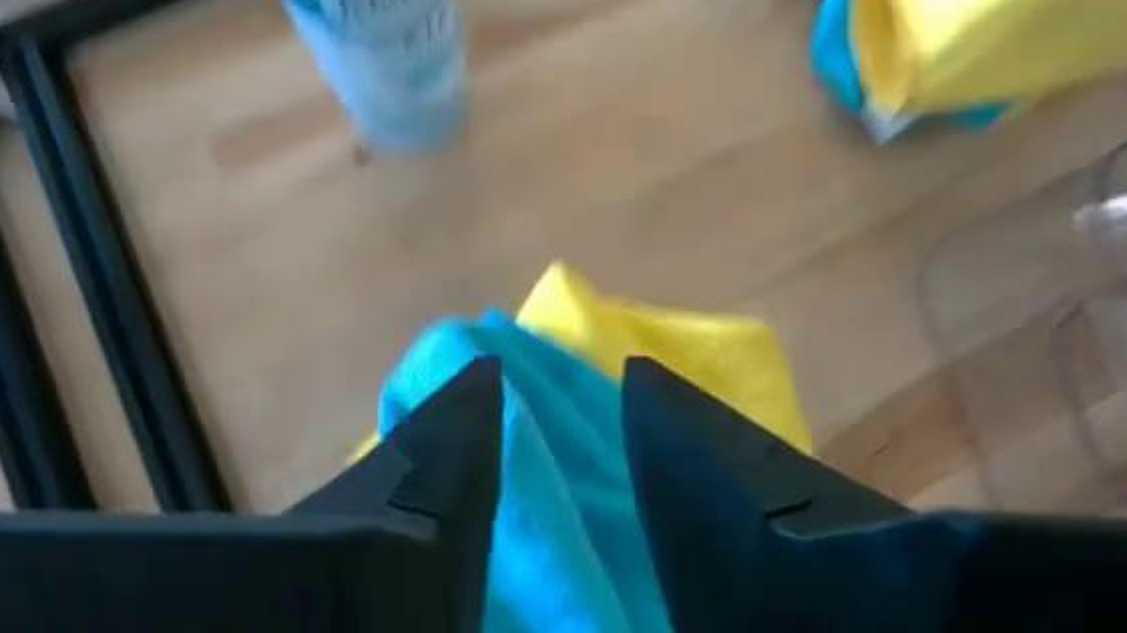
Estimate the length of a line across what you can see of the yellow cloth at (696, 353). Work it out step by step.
Actual span ≈ 11.9 cm
Opposite edges: (533, 291), (793, 391)
Span in pixels = √((793 - 533)² + (391 - 291)²) = 279 px
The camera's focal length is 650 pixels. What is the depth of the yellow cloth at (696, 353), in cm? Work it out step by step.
Distance from the camera = focal length × actual span / span in pixels = 650 × 11.9 / 279 = 27.7 cm
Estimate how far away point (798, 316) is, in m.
0.299
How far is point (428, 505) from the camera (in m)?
0.060
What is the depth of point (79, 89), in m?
0.313
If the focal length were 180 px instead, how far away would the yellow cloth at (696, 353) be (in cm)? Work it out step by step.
Distance from the camera = focal length × actual span / span in pixels = 180 × 11.9 / 279 = 7.7 cm
